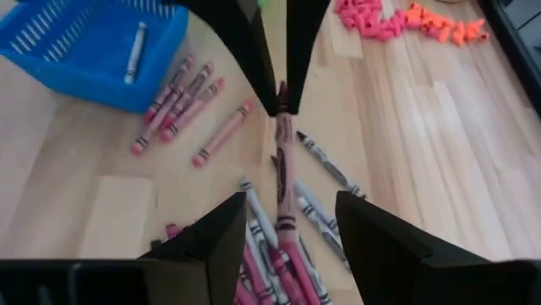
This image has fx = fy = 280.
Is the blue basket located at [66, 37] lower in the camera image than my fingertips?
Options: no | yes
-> no
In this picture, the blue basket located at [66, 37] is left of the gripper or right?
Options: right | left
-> left
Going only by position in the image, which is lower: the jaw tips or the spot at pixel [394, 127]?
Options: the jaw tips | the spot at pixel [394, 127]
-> the jaw tips
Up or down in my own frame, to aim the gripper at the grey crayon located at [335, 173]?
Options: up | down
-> down
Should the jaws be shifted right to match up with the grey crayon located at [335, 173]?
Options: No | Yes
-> Yes
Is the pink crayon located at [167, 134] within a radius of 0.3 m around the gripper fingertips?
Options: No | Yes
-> Yes
